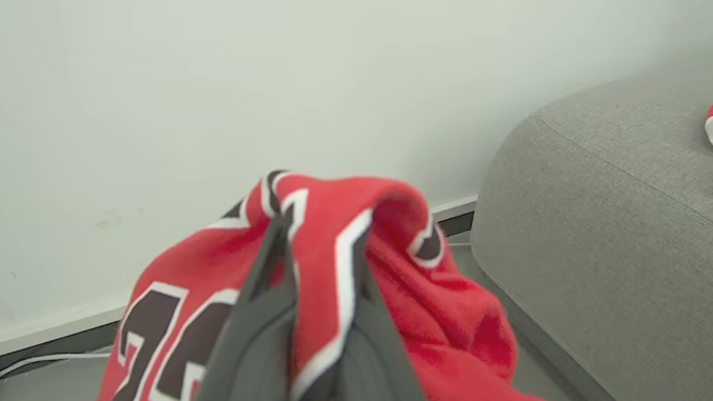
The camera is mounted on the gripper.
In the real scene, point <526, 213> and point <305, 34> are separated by 31 cm, point to point.
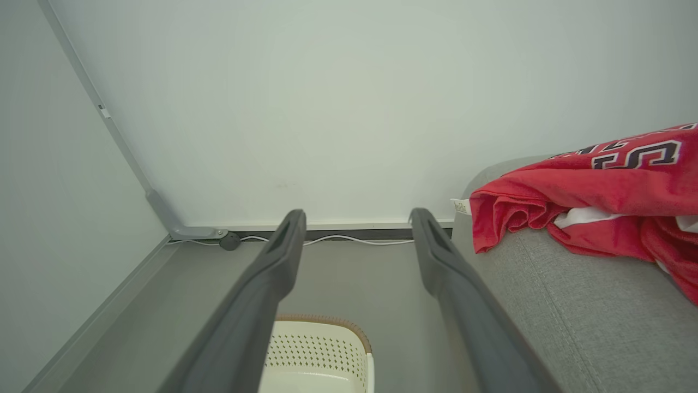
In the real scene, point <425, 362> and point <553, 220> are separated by 34 cm, point to point.
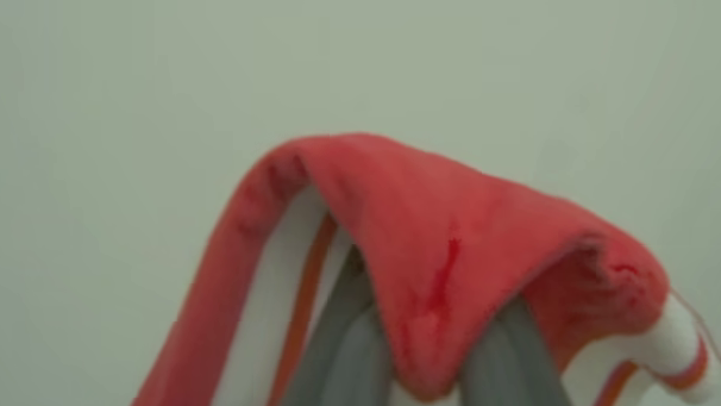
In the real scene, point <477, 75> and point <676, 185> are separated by 20 cm, point to point.
